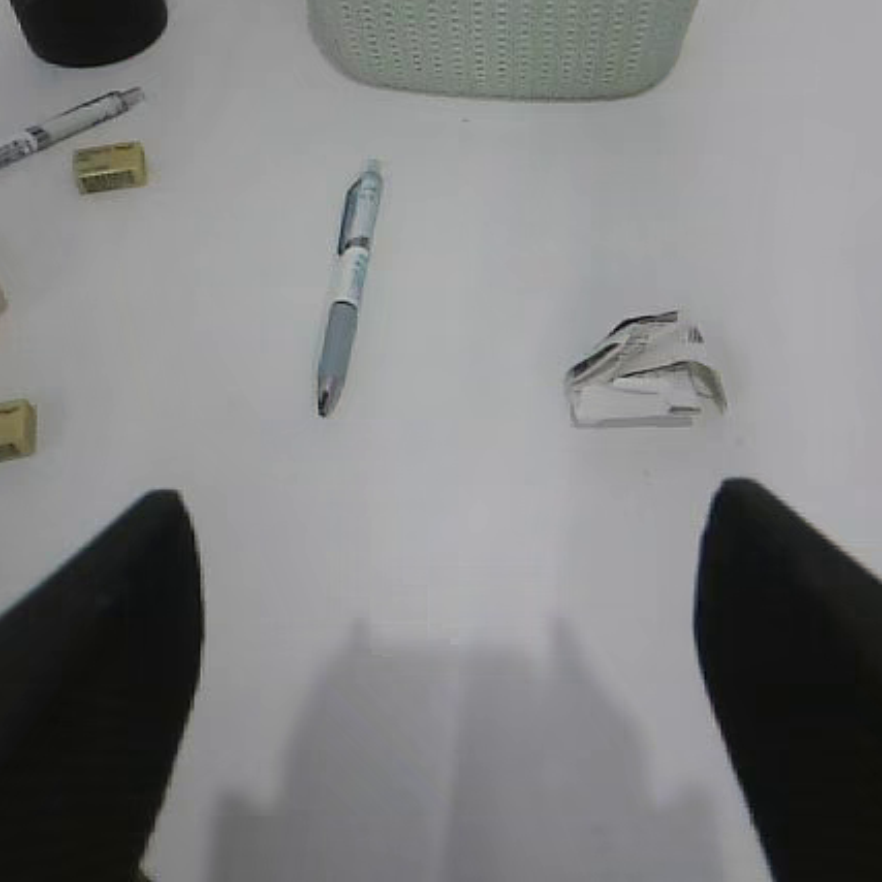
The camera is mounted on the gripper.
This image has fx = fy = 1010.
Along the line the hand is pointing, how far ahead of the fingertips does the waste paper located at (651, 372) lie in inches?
10.3 inches
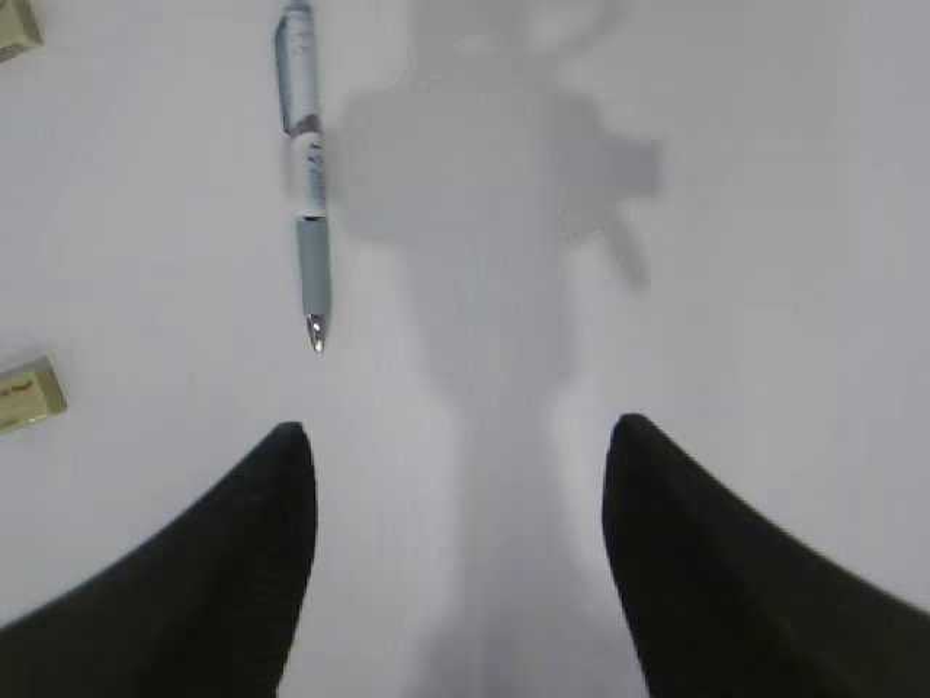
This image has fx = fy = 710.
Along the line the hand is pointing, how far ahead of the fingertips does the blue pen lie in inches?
7.1 inches
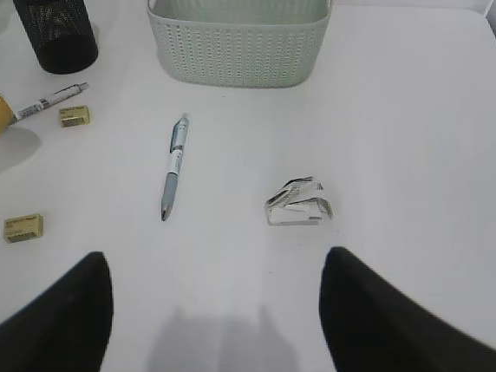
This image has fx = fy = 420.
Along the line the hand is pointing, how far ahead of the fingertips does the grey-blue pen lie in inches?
11.9 inches
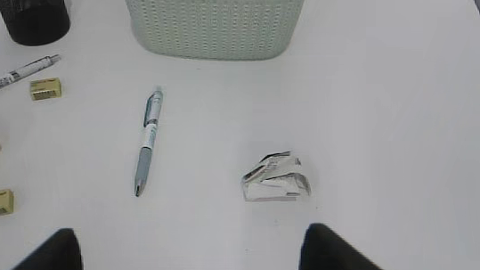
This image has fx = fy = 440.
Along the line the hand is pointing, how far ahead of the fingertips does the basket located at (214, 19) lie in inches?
15.4 inches
